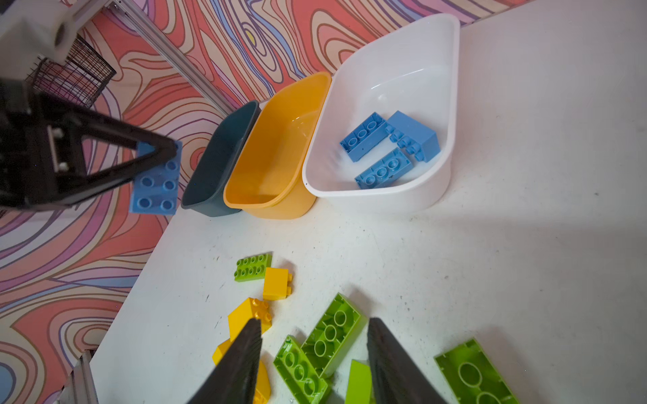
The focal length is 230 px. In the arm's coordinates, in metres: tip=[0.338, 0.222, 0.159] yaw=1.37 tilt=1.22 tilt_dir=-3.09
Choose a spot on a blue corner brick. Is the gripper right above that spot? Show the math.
Blue corner brick: pixel (414, 138)
Going straight down, the gripper lands at: (405, 360)
Offset right in the picture: about 0.072 m
Offset up in the picture: about 0.184 m
Picture right, in the arm's axes = (cos(yaw), sin(yaw)) = (cos(1.37), sin(1.37)) = (0.199, 0.980)
Picture up, in the arm's axes = (-sin(yaw), cos(yaw)) = (-0.980, 0.199)
Move = offset right * picture right + offset up * picture up = 0.072 * (0.199, 0.980) + 0.184 * (-0.980, 0.199) = (-0.166, 0.107) m
Target = tip + move = (0.338, 0.222) + (-0.166, 0.107) = (0.172, 0.329) m
Distance to move = sqrt((-0.166)^2 + 0.107^2) = 0.197 m
Lined up (within 0.02 m)? 0.197 >= 0.02, so no
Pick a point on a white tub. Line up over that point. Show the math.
White tub: pixel (401, 73)
Going straight down, the gripper lands at: (405, 360)
Offset right in the picture: about 0.092 m
Offset up in the picture: about 0.336 m
Picture right, in the arm's axes = (cos(yaw), sin(yaw)) = (cos(1.37), sin(1.37)) = (0.199, 0.980)
Picture up, in the arm's axes = (-sin(yaw), cos(yaw)) = (-0.980, 0.199)
Move = offset right * picture right + offset up * picture up = 0.092 * (0.199, 0.980) + 0.336 * (-0.980, 0.199) = (-0.311, 0.157) m
Target = tip + move = (0.338, 0.222) + (-0.311, 0.157) = (0.027, 0.379) m
Distance to move = sqrt((-0.311)^2 + 0.157^2) = 0.348 m
Already lined up (within 0.02 m)? 0.348 >= 0.02, so no
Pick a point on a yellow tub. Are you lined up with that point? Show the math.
Yellow tub: pixel (266, 190)
Going straight down, the gripper lands at: (405, 360)
Offset right in the picture: about -0.183 m
Offset up in the picture: about 0.261 m
Picture right, in the arm's axes = (cos(yaw), sin(yaw)) = (cos(1.37), sin(1.37)) = (0.199, 0.980)
Picture up, in the arm's axes = (-sin(yaw), cos(yaw)) = (-0.980, 0.199)
Move = offset right * picture right + offset up * picture up = -0.183 * (0.199, 0.980) + 0.261 * (-0.980, 0.199) = (-0.292, -0.127) m
Target = tip + move = (0.338, 0.222) + (-0.292, -0.127) = (0.046, 0.095) m
Distance to move = sqrt((-0.292)^2 + (-0.127)^2) = 0.318 m
Lined up (within 0.02 m)? 0.318 >= 0.02, so no
